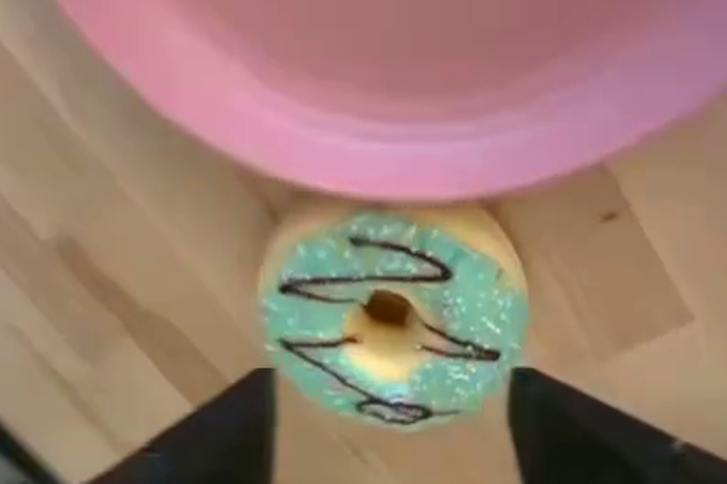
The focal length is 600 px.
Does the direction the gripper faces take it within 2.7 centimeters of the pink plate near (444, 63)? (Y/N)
N

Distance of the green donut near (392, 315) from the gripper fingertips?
about 8.3 centimeters

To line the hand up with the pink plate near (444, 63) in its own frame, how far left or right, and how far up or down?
right: 1.5 centimeters; up: 6.0 centimeters

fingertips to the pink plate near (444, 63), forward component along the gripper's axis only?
about 7.7 centimeters

